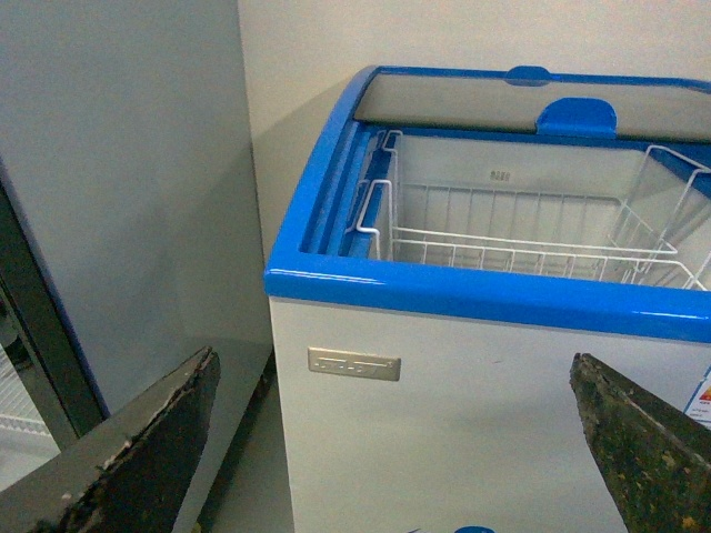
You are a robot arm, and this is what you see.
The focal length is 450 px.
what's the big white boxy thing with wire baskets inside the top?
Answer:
a chest freezer
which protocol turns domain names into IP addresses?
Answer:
DNS
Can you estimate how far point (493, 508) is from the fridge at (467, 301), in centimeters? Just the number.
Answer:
23.5
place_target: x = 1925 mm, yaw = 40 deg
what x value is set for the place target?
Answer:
The place target's x is 1925 mm.
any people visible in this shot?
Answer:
no
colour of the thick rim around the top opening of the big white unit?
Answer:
blue
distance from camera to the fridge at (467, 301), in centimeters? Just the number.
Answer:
28.6
